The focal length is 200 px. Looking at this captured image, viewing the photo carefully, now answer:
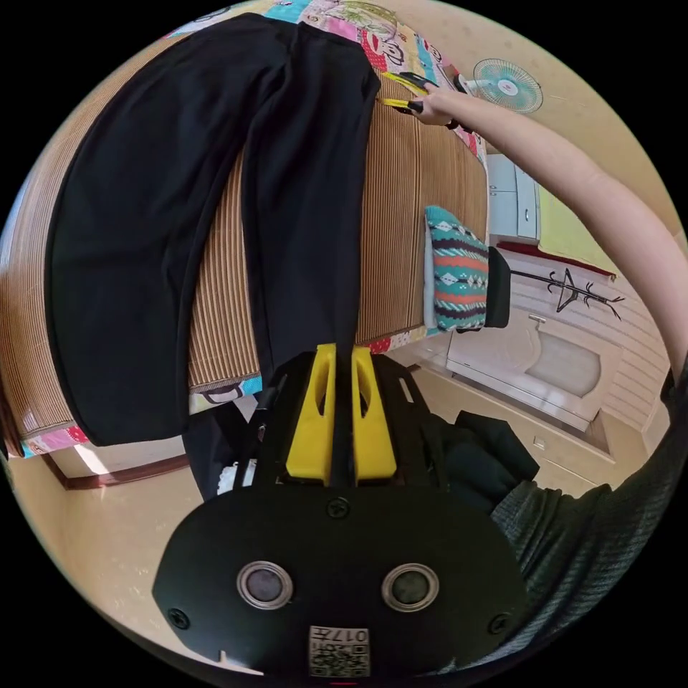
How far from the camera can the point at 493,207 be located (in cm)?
121.5

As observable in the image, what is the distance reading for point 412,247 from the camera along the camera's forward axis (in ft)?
1.507

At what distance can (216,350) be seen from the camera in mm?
257

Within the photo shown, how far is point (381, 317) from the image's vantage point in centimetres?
47.4

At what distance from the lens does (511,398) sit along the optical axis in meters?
2.071

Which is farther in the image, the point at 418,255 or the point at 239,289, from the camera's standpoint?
the point at 418,255

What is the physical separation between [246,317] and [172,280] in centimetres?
12.0

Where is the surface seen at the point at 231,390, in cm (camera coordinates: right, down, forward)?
(-18.6, 6.5, 28.5)

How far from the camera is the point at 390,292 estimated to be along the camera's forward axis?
462 mm

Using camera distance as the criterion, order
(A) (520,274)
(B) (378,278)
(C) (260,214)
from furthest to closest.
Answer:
(A) (520,274) → (B) (378,278) → (C) (260,214)

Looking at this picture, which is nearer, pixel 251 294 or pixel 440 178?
pixel 251 294

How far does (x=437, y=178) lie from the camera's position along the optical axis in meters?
0.431

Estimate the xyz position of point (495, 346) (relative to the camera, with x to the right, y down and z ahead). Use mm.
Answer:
(1805, -36, 2071)

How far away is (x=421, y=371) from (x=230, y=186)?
6.830ft

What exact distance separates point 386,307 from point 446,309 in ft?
0.572

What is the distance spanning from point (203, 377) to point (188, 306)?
10.6 centimetres

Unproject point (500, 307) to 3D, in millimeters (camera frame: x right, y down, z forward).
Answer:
(598, -166, 645)

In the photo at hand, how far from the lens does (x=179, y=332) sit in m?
0.208

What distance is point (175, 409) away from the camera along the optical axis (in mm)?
226

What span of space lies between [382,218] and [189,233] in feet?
1.178

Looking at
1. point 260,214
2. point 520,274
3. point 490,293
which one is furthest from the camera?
point 520,274

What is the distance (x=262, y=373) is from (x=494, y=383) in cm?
284.4

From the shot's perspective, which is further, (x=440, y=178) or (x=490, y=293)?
(x=490, y=293)
